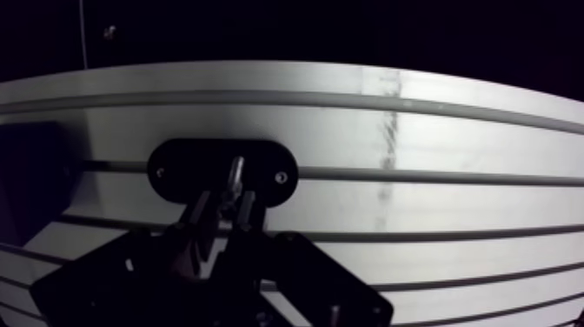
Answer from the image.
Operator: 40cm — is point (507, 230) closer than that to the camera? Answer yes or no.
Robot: Yes
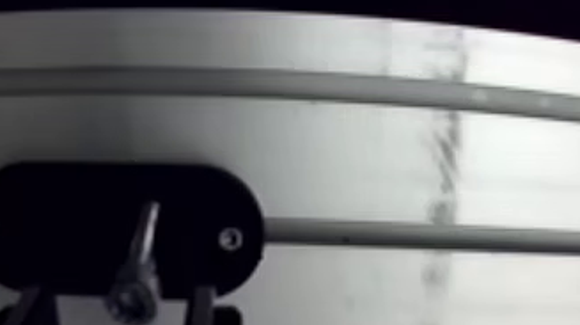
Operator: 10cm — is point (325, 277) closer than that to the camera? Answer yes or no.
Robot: No
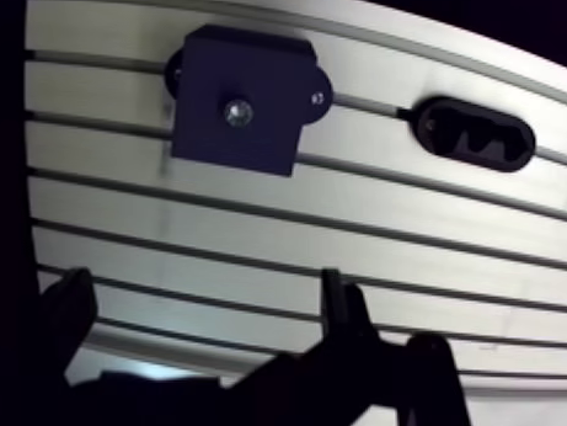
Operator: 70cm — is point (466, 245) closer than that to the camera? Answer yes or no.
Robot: Yes
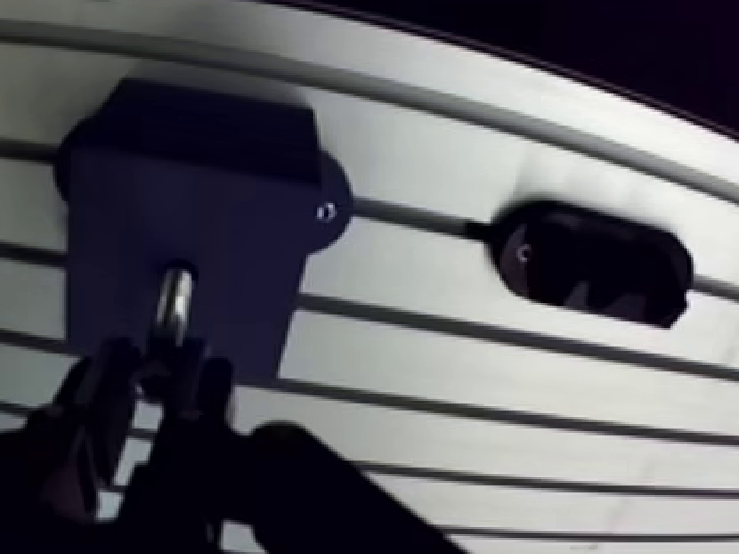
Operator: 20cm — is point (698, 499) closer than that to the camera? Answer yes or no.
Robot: No
